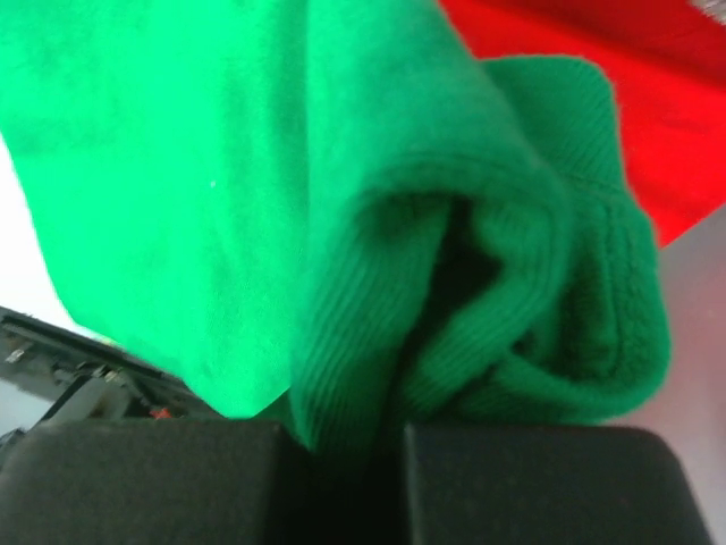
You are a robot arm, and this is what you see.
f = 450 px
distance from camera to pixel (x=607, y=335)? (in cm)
~7.2 cm
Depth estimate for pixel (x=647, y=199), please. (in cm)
~15.6 cm
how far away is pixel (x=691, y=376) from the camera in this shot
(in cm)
~17.1 cm
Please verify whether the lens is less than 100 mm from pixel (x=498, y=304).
yep
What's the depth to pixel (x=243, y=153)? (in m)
~0.155 m
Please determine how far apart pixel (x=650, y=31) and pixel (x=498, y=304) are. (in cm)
~11.7 cm
